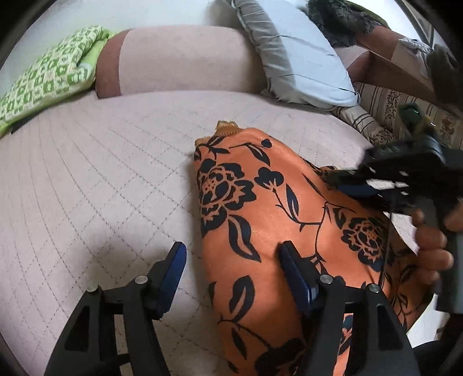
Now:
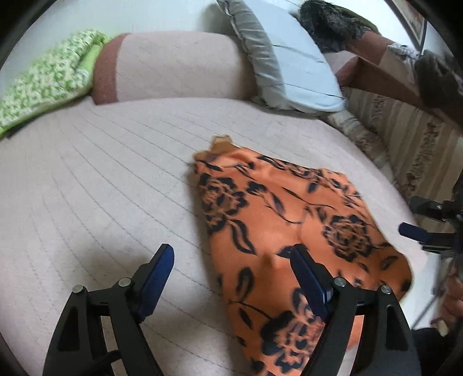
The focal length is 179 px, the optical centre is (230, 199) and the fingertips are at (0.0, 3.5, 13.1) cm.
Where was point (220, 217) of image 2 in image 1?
[217, 211]
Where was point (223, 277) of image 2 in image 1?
[215, 285]
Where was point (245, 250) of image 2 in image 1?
[245, 254]
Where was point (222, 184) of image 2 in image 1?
[226, 171]
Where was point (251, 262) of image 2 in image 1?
[252, 271]
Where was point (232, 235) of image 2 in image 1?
[230, 235]
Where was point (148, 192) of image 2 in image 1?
[138, 185]
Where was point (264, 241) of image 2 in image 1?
[270, 245]
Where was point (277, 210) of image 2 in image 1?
[289, 207]
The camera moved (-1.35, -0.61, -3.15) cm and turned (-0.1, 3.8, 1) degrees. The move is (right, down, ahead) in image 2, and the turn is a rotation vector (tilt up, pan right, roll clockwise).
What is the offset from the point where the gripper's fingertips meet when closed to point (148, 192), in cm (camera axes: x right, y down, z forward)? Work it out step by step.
Match in image 1: (138, 185)
Lens distortion: noticeable, but triangulation still works here
Without the rotation = (138, 185) rotated by (0.1, -3.8, -1) degrees = (122, 186)
Parallax in x = 122 - 148 = -26 px
Pixels from centre = 122 - 230 = -108 px
Depth = (focal length · move right - pixels from centre · move ahead) / parallax = (179 · (-1.35) - (-108) · (-3.15)) / (-26) = (-241.65 - 340.2) / (-26) = -581.85 / (-26) = 22.4 cm
Right of the camera ≈ -11.2 cm
Down from the camera ≈ -0.9 cm
From the fingertips = (right, down, depth) - fingertips = (-11.2, -0.9, 22.4) - (0.0, 3.5, 13.1) = (-11.2, -4.4, 9.3) cm
If I closed now, would that point be between the fingertips? no
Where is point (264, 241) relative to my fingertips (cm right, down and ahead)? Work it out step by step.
Match in image 1: (270, 245)
Lens distortion: small
Without the rotation = (270, 245) rotated by (0.1, -3.8, -1) degrees = (258, 243)
Parallax in x = 258 - 264 = -6 px, too small to triangulate
Depth ≈ 15.4 cm
Right of the camera = (x - centre x) · depth / focal length = (264 - 230) · 15.4 / 179 = 2.9 cm
Down from the camera = (y - centre y) · depth / focal length = (241 - 199) · 15.4 / 179 = 3.6 cm
From the fingertips = (right, down, depth) - fingertips = (2.9, 3.6, 15.4) - (0.0, 3.5, 13.1) = (2.9, 0.1, 2.3) cm
If I closed now, would that point be between the fingertips? no
